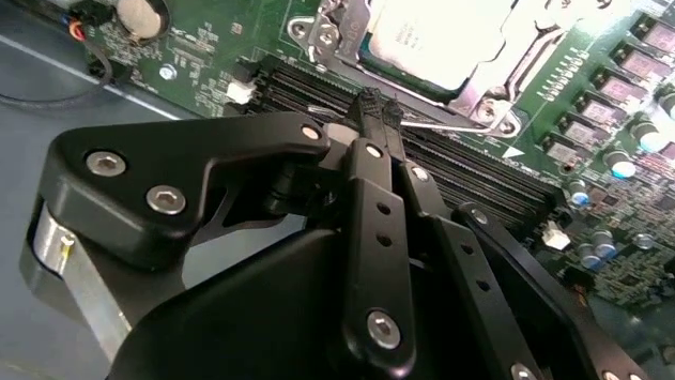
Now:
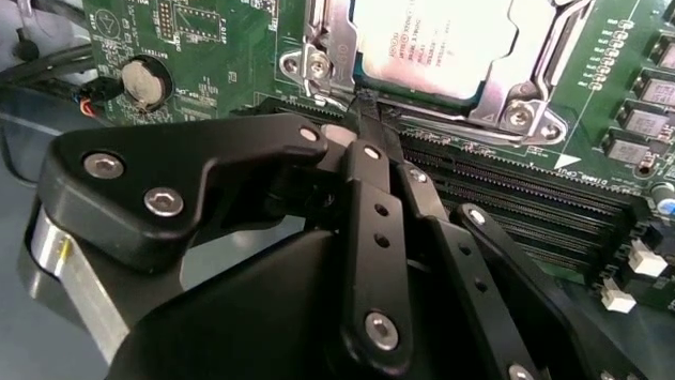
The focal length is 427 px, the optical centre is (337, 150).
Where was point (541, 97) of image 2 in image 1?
[509, 99]
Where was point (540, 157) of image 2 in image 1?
[494, 147]
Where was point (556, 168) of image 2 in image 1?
[504, 157]
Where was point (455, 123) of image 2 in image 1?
[434, 108]
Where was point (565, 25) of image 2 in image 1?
[542, 47]
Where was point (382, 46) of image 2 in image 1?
[391, 31]
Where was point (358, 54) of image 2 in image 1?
[368, 33]
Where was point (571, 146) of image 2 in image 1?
[520, 141]
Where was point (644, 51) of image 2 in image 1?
[590, 78]
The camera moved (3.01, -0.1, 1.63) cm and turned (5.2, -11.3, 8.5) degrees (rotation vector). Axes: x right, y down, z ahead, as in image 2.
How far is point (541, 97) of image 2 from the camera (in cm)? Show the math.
Match in image 1: (509, 99)
Lens distortion: small
Without the rotation = (509, 99) rotated by (-5.2, 11.3, -8.5) degrees = (606, 101)
Shift in x = 606 - 541 = 65 px
Pixels from centre = 606 - 337 = 269 px
Depth = (focal length * move right - pixels from centre * move ahead) / shift = (427 * 3.01 - 269 * 1.63) / 65 = (1285.27 - 438.47) / 65 = 846.8 / 65 = 13.0 cm
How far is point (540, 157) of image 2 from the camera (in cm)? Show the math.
Match in image 1: (494, 147)
Lens distortion: small
Without the rotation = (494, 147) rotated by (-5.2, 11.3, -8.5) degrees = (599, 155)
Shift in x = 599 - 540 = 59 px
Pixels from centre = 599 - 337 = 262 px
Depth = (focal length * move right - pixels from centre * move ahead) / shift = (427 * 3.01 - 262 * 1.63) / 59 = (1285.27 - 427.06) / 59 = 858.21 / 59 = 14.5 cm
